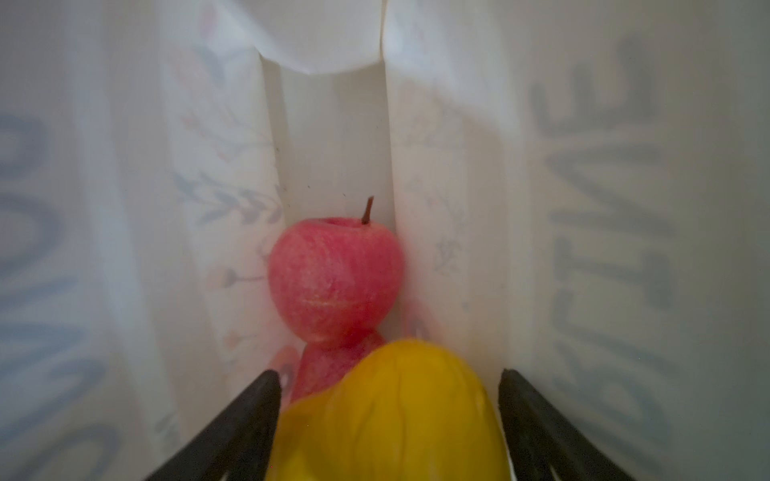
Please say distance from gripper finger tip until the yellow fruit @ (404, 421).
1.7cm

